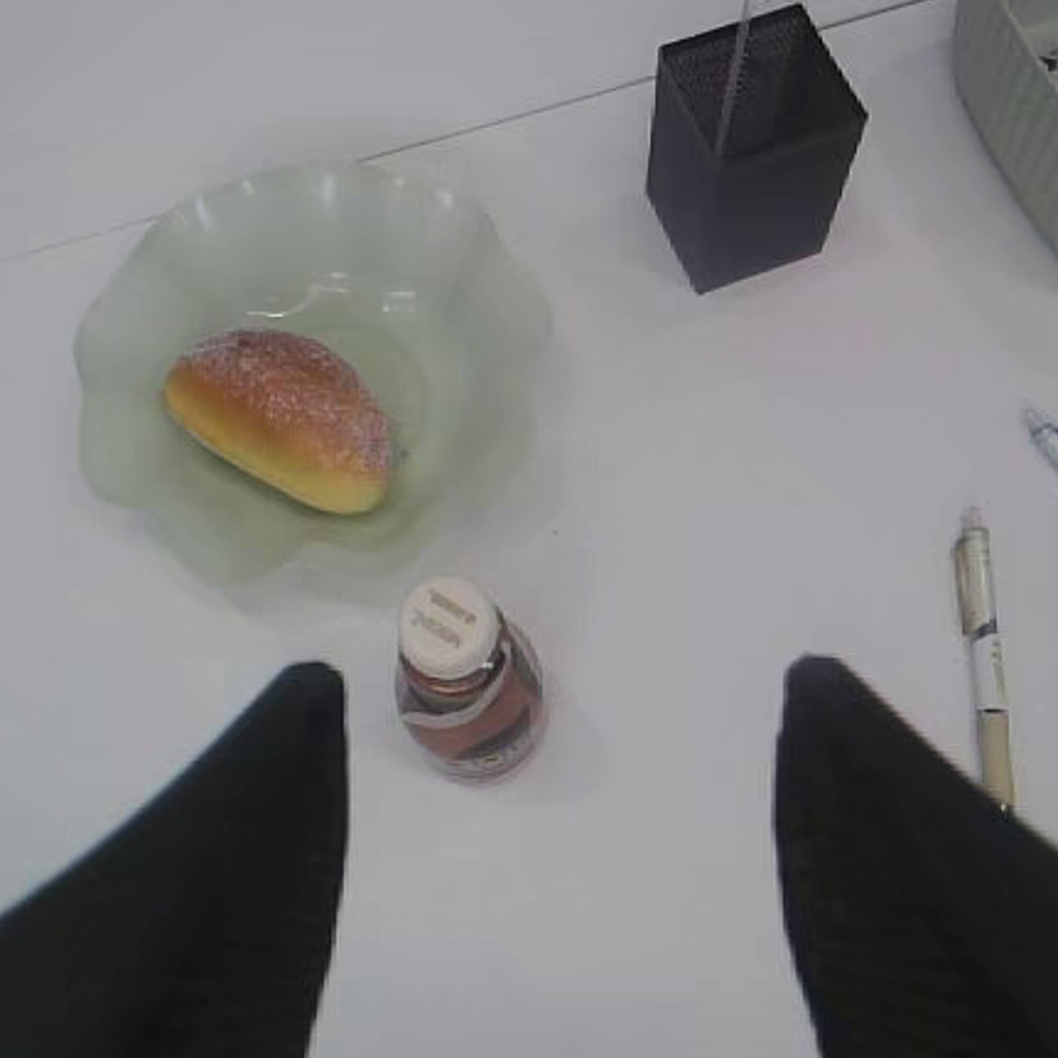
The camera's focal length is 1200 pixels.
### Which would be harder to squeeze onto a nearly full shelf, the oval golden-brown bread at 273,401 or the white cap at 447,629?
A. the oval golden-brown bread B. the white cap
A

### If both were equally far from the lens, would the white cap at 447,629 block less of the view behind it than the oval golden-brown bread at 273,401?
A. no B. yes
B

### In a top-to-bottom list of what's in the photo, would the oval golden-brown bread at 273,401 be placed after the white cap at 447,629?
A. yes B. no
B

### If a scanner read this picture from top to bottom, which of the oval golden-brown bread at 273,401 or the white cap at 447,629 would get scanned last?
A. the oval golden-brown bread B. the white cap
B

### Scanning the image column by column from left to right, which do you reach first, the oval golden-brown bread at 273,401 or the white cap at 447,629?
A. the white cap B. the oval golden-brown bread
B

